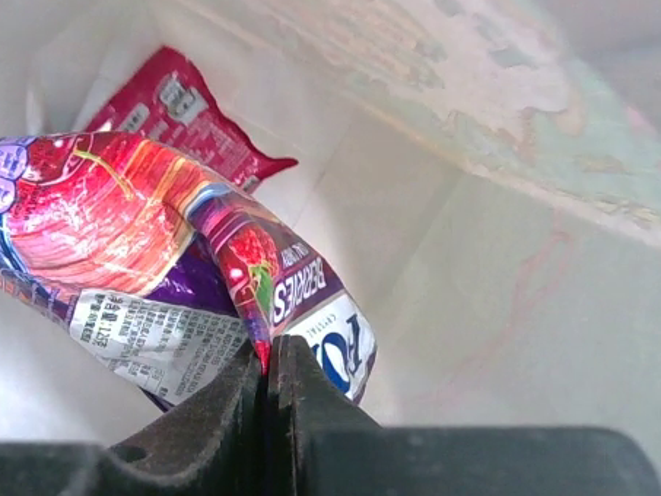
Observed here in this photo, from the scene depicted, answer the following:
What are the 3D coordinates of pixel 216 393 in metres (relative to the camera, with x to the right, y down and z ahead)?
(-0.020, 0.025, 0.098)

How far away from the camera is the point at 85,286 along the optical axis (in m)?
0.145

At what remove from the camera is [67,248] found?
0.147 m

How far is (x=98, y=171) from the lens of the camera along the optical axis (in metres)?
0.154

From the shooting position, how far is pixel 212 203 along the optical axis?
154mm

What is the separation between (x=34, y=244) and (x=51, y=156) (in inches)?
0.98

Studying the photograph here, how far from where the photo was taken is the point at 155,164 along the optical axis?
0.523 ft

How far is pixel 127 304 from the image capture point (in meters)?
0.146

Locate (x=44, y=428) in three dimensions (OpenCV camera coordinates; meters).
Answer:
(-0.134, 0.085, 0.258)

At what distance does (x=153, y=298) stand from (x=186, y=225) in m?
0.022

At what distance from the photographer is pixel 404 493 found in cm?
3.3

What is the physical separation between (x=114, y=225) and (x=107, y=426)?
15.6cm

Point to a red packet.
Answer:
[174,113]

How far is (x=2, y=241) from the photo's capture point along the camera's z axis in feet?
0.464

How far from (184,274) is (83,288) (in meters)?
0.026
